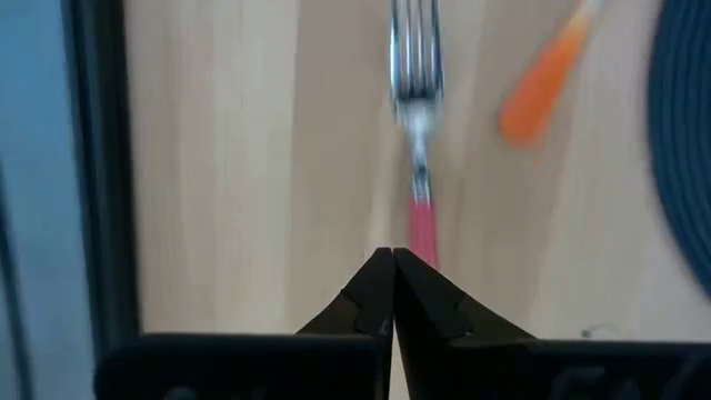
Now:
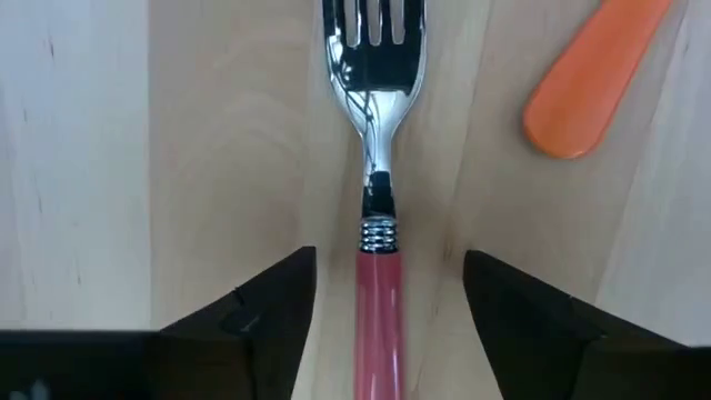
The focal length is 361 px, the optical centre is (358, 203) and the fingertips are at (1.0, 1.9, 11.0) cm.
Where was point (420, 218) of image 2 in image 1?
[444, 183]
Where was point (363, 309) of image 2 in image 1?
[415, 228]
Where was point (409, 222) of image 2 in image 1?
[438, 185]
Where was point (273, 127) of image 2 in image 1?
[358, 132]
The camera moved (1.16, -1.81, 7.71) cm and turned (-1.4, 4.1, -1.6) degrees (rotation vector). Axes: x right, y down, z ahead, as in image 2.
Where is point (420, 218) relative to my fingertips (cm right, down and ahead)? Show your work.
Same point in image 1: (444, 183)
Lens distortion: small
With the camera's turn undone = (444, 183) rotated by (1.4, -4.1, 1.6) degrees = (418, 177)
Parallax in y = 177 - 218 = -41 px
Pixels from centre = 177 - 203 = -26 px
Depth = (focal length · move down - pixels from centre · move ahead) / parallax = (361 · (-1.81) - (-26) · 7.71) / (-41) = (-653.41 - (-200.46)) / (-41) = -452.95 / (-41) = 11.0 cm
Right of the camera = (x - centre x) · depth / focal length = (420 - 358) · 11.0 / 361 = 1.9 cm
Down from the camera = (y - centre y) · depth / focal length = (218 - 203) · 11.0 / 361 = 0.5 cm
Offset = (right, down, depth) - fingertips = (1.9, 0.5, 11.0) - (1.0, 1.9, 11.0) = (0.9, -1.4, 0.0) cm
Between the fingers? maybe
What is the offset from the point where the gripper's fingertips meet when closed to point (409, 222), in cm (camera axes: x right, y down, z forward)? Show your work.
Same point in image 1: (438, 185)
Lens distortion: small
With the camera's turn undone = (438, 185) rotated by (1.4, -4.1, 1.6) degrees = (412, 178)
Parallax in y = 178 - 222 = -44 px
Pixels from centre = 178 - 203 = -25 px
Depth = (focal length · move down - pixels from centre · move ahead) / parallax = (361 · (-1.81) - (-25) · 7.71) / (-44) = (-653.41 - (-192.75)) / (-44) = -460.66 / (-44) = 10.5 cm
Right of the camera = (x - centre x) · depth / focal length = (409 - 358) · 10.5 / 361 = 1.5 cm
Down from the camera = (y - centre y) · depth / focal length = (222 - 203) · 10.5 / 361 = 0.6 cm
Offset = (right, down, depth) - fingertips = (1.5, 0.6, 10.5) - (1.0, 1.9, 11.0) = (0.5, -1.3, -0.5) cm
Between the fingers? maybe
